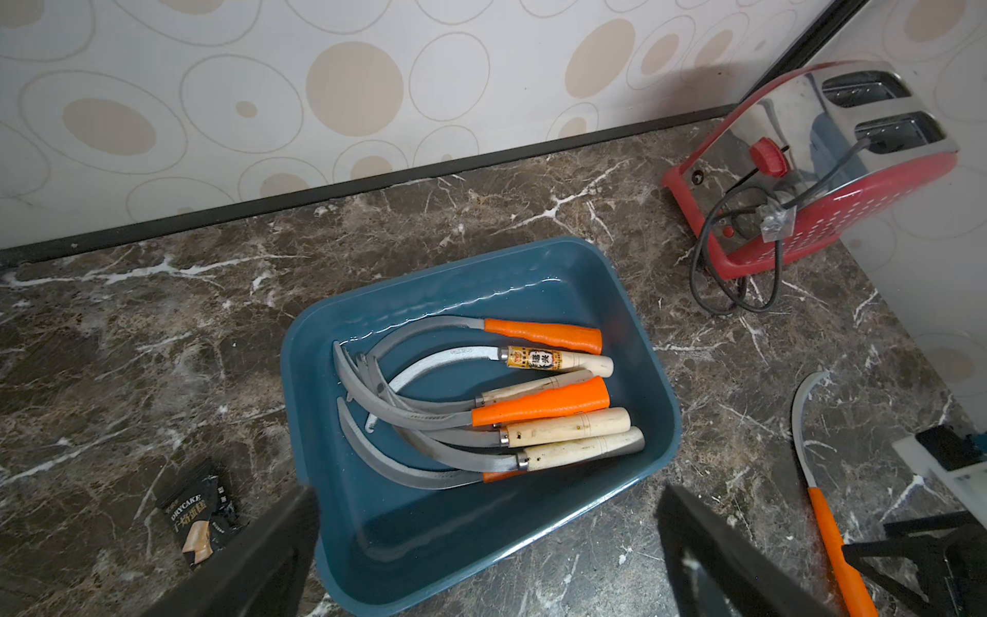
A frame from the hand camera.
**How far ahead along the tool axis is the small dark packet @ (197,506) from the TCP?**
12.8 centimetres

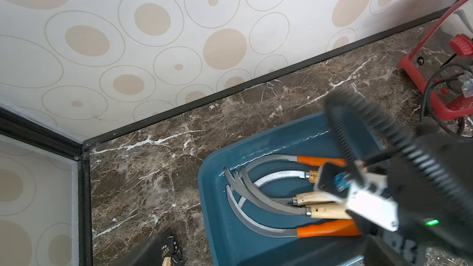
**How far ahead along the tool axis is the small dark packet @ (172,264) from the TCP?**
17.0 centimetres

